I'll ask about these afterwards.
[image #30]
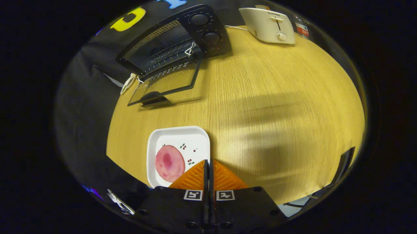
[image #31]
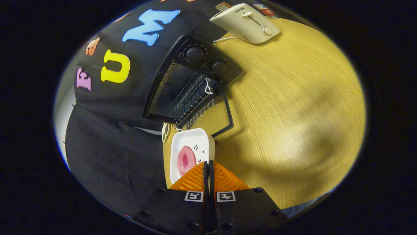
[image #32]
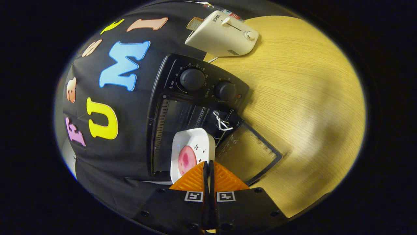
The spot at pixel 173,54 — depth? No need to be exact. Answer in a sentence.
The z-distance from the camera to the spot at pixel 173,54 is 11 cm.
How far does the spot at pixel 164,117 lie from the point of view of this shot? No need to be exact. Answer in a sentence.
The spot at pixel 164,117 appears at a camera distance of 15 cm.
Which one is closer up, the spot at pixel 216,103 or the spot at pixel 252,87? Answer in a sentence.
Between the spot at pixel 216,103 and the spot at pixel 252,87, the lens is nearest to the spot at pixel 216,103.
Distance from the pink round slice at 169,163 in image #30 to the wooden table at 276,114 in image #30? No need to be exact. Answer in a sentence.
Going straight from the wooden table at 276,114 in image #30 to the pink round slice at 169,163 in image #30 covers 20 cm.
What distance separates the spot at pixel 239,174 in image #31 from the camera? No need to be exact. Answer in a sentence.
The spot at pixel 239,174 in image #31 lies at roughly 19 cm from the camera.
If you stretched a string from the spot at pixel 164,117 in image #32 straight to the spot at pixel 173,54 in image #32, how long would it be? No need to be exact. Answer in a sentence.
Measured in 3D, the distance from the spot at pixel 164,117 in image #32 to the spot at pixel 173,54 in image #32 is 11 cm.
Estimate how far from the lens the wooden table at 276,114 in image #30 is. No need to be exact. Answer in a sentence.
The estimated depth of the wooden table at 276,114 in image #30 from the camera is 14 cm.
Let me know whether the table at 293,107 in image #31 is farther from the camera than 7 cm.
Yes.
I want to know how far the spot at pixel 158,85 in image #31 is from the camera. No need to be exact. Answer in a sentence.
The spot at pixel 158,85 in image #31 has a depth from the camera of 21 cm.
